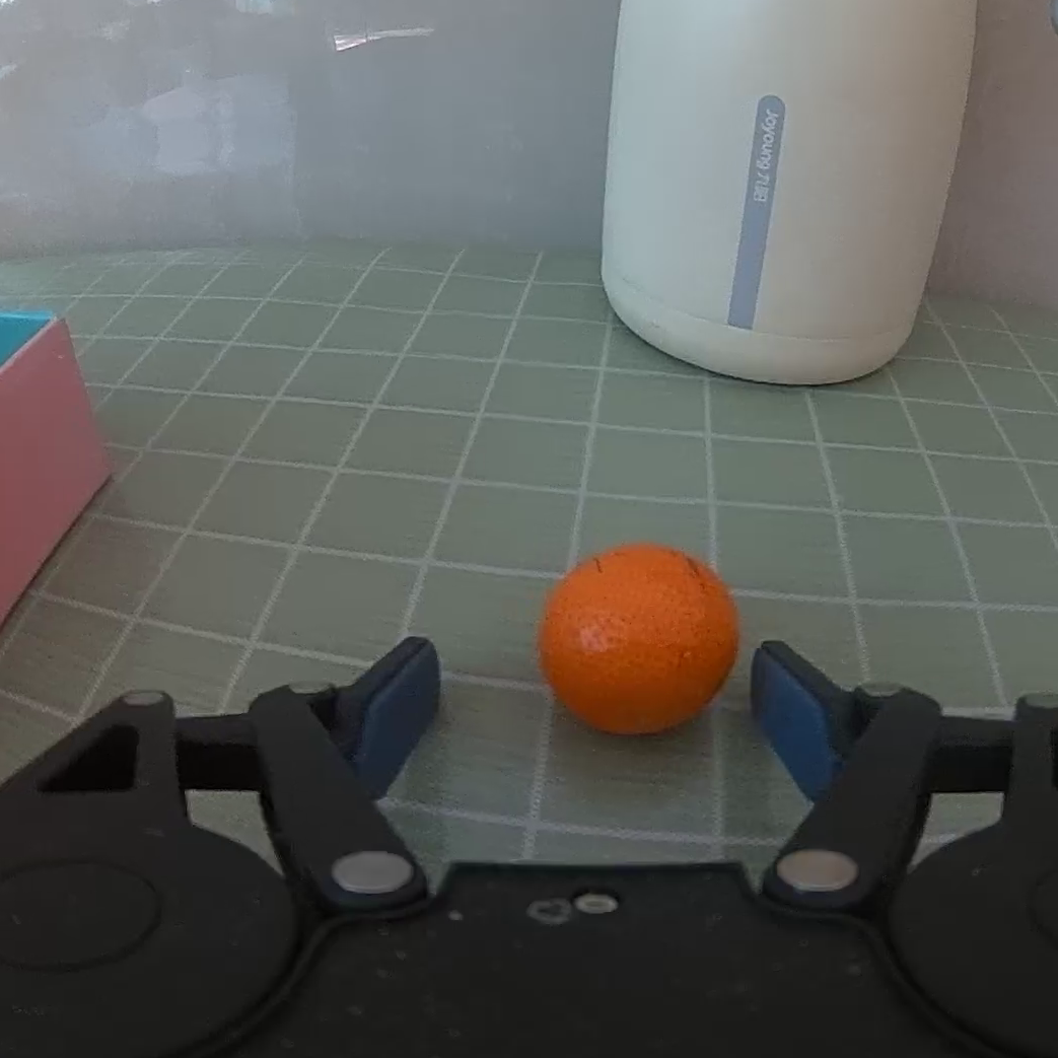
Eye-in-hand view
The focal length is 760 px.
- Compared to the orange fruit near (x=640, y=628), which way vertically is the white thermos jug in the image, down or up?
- up
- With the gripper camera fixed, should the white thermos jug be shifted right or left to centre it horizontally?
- left
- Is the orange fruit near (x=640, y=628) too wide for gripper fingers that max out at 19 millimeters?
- yes
